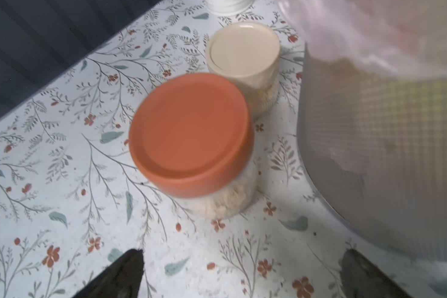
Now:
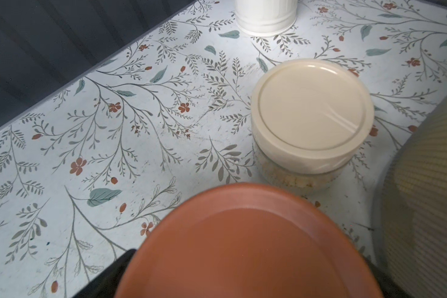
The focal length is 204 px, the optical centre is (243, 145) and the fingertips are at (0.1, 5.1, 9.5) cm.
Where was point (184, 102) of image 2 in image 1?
[167, 69]
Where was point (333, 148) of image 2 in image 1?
[254, 69]
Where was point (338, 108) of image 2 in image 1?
[260, 48]
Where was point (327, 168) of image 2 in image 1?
[255, 85]
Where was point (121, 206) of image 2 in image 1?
[125, 141]
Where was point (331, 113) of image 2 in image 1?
[255, 51]
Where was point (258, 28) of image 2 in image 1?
[222, 9]
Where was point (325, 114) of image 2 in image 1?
[251, 52]
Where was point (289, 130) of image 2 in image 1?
[230, 64]
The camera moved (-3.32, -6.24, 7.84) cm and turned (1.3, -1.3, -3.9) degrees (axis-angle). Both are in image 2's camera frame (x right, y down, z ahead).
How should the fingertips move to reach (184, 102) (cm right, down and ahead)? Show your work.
Same point in image 1: (167, 69)
Lens distortion: small, but non-square pixels can throw off triangulation
Estimated depth ~ 24.4 cm
Right of the camera ~ -7.1 cm
Down from the camera ~ -4.8 cm
From the fingertips = (right, down, depth) - fingertips = (-7.1, -4.8, 24.4) - (0.1, 5.1, 9.5) = (-7.2, -9.9, 14.9) cm
Between the fingers? no
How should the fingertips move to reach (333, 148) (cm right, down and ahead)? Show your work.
Same point in image 1: (254, 69)
Lens distortion: small, but non-square pixels can throw off triangulation
Estimated depth ~ 11.6 cm
Right of the camera = (x - centre x) * depth / focal length = (333 - 243) * 11.6 / 204 = 5.1 cm
Down from the camera = (y - centre y) * depth / focal length = (148 - 145) * 11.6 / 204 = 0.2 cm
From the fingertips = (right, down, depth) - fingertips = (5.1, 0.2, 11.6) - (0.1, 5.1, 9.5) = (5.0, -4.9, 2.1) cm
Between the fingers? no
